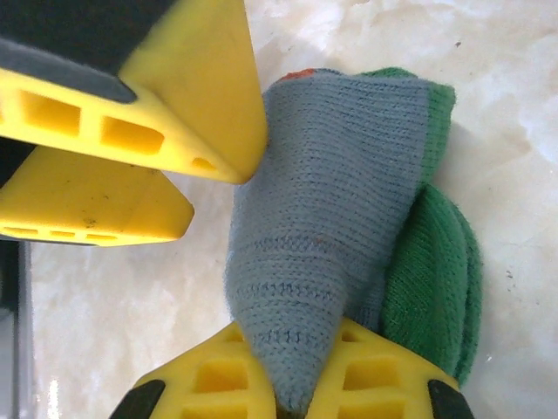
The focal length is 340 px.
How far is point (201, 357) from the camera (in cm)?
7.1
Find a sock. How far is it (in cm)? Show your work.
Pixel: (357, 144)
Endpoints: (233, 207), (390, 254)
Apparent span = √((390 - 233)² + (254 - 207)²) = 164 px
Real span ≈ 4.5 cm
Distance = focal length · real span / apparent span = 340 · 4.5 / 164 = 9.3 cm
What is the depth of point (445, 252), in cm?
9.1
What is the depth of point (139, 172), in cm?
12.7
